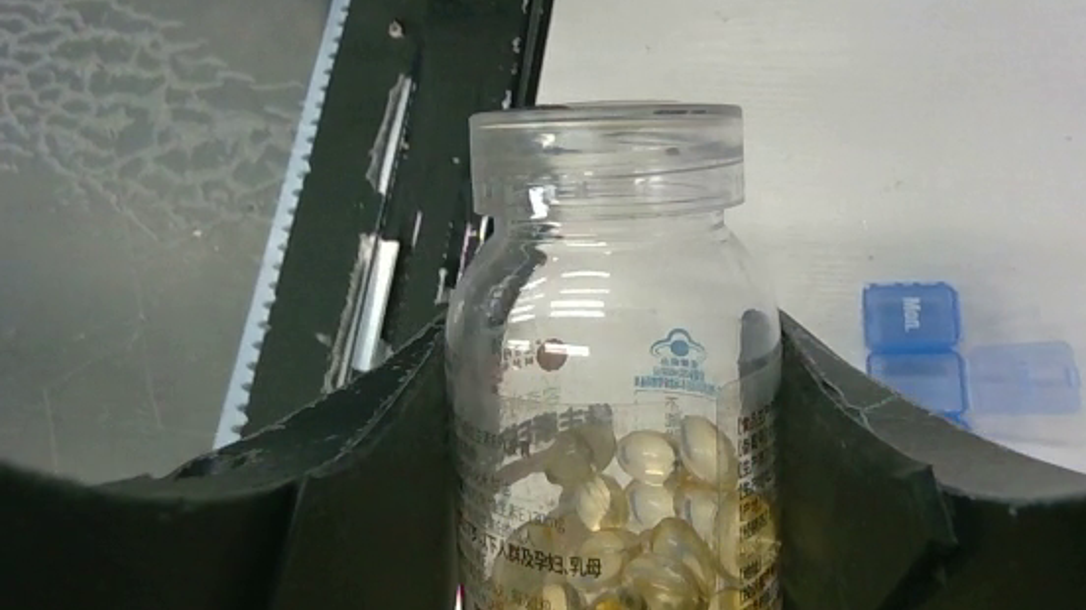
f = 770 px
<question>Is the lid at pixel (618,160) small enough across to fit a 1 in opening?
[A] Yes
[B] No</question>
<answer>[A]</answer>
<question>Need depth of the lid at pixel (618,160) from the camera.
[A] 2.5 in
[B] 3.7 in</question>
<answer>[B]</answer>
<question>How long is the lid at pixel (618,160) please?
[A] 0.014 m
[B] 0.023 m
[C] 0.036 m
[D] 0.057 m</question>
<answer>[C]</answer>
